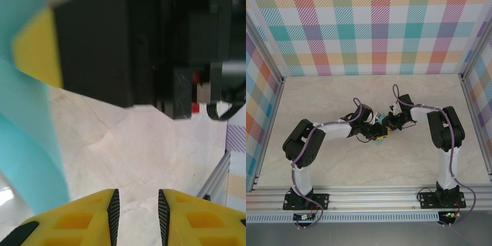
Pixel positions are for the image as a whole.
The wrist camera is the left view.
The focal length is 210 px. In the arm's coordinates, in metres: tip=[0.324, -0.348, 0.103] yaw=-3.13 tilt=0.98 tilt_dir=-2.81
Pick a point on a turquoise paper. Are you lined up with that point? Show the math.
Turquoise paper: at (21, 147)
Spot straight below the gripper: (40, 160)
Error right in the image ≈ -0.011 m
Error up in the image ≈ 0.012 m
Image right, in the arm's axes = (cos(yaw), sin(yaw)) = (cos(-3.13), sin(-3.13)) = (-1.000, -0.012)
Image up, in the arm's axes = (-sin(yaw), cos(yaw)) = (0.012, -1.000)
Move = error right * image right + error up * image up = -0.011 * (-1.000, -0.012) + 0.012 * (0.012, -1.000) = (0.011, -0.012) m
Target = tip + move = (0.324, -0.348) + (0.011, -0.012) = (0.335, -0.360) m
Distance to move = sqrt(0.011^2 + (-0.012)^2) = 0.016 m
Lined up (within 0.02 m)? 0.016 < 0.02, so yes
